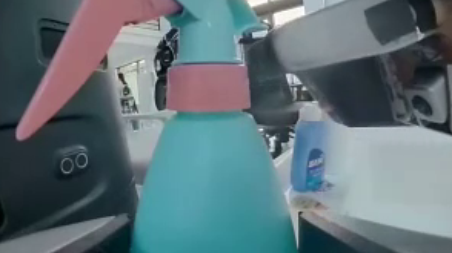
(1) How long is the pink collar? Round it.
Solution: 3 centimeters
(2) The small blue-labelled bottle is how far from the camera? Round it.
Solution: 27 centimeters
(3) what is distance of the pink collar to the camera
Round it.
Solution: 8 centimeters
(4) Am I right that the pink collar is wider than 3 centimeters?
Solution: no
